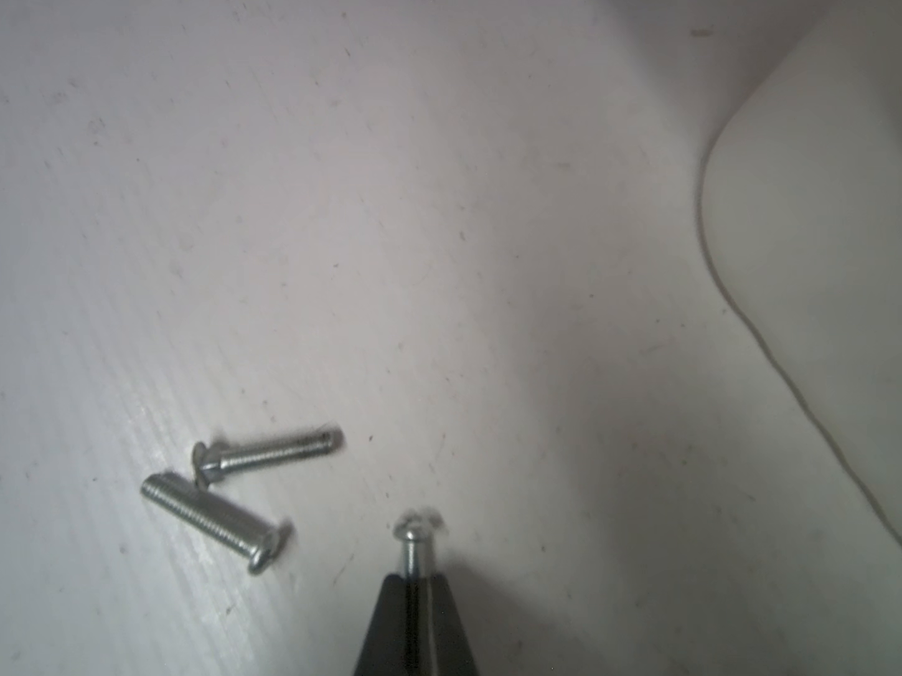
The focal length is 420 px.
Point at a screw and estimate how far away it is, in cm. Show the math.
Pixel: (206, 511)
Edges: (141, 490), (277, 553)
Size in the image = √((277 − 141)² + (553 − 490)²) = 150 px
Real size ≈ 3.4 cm
Distance from the camera = focal length × real size / size in the image = 420 × 3.4 / 150 = 9.5 cm
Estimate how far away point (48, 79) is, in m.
0.12
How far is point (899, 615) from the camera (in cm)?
10.5
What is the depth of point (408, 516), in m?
0.10
